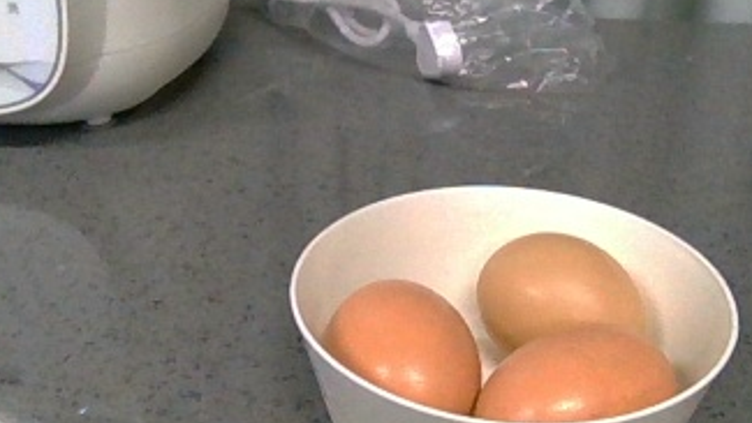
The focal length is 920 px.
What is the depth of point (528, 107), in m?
0.51
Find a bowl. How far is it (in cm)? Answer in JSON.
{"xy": [431, 236], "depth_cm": 30.0}
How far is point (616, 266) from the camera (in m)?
0.28
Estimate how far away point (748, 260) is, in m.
0.36
